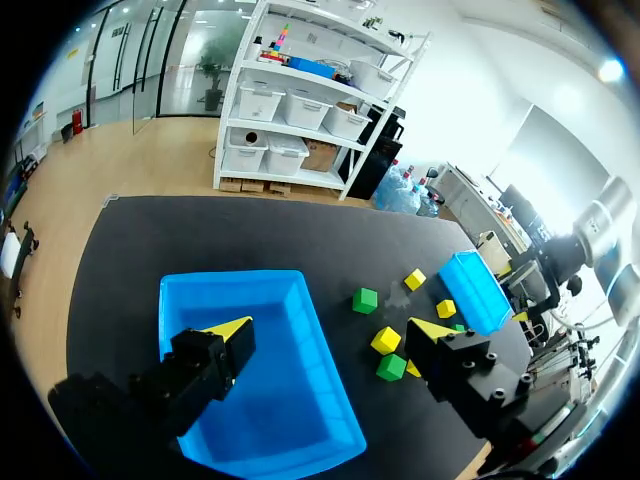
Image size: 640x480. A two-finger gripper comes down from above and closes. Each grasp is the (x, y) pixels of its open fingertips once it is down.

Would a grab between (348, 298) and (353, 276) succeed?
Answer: No

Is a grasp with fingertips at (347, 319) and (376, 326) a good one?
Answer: No

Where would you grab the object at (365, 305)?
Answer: [[359, 285], [361, 321]]

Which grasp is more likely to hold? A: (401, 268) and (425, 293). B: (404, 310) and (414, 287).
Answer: A

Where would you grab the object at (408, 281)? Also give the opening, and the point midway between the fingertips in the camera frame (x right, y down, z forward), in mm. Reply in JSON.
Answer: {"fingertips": [[402, 269], [423, 294]], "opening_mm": 72, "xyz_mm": [179, 81, 425]}

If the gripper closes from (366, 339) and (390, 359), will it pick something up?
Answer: No

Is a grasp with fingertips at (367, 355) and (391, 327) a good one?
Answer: Yes

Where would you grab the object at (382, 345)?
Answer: [[370, 332], [394, 352]]

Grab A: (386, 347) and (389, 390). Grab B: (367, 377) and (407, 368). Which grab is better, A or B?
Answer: B

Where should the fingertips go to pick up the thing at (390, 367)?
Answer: [[372, 381], [401, 356]]

